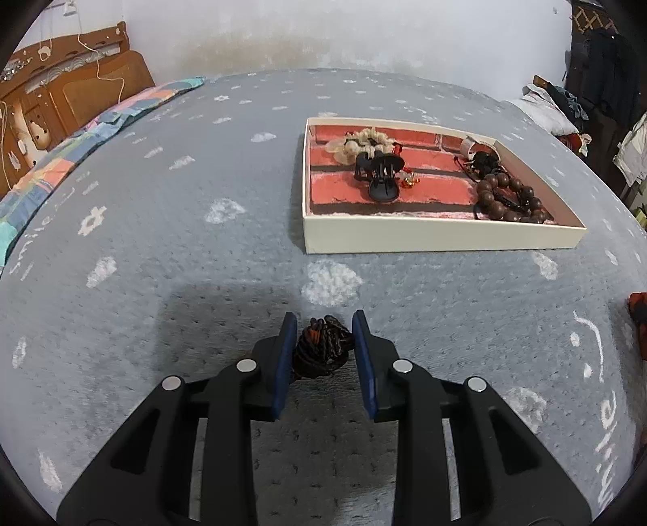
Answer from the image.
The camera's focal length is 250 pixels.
- Is distance camera to the spot at (390, 162) smaller than 0.5m?
- Yes
- What depth does the camera see the spot at (419, 292) at (m)?
- 0.158m, roughly.
- In this photo, does the spot at (497, 172) lie less than 0.62m from the point the shot was taken from?
- Yes
- Determine whether the spot at (187, 155) or the spot at (392, 370) is closer to the camera.
- The spot at (392, 370), I think.
- Quick one: the spot at (140, 330) nearer the lens than the spot at (186, 275)?
- Yes
- I'd like to know the distance between the spot at (419, 292) and the spot at (392, 370). (in m)
- Roughly 0.096m.
- how far is it the spot at (390, 162) to the spot at (187, 155)
(in m)
- That's roughly 0.291m.
- Please determine how far apart the spot at (186, 275) and the spot at (497, 172) are. (in m)
- Best guess: 0.368m.
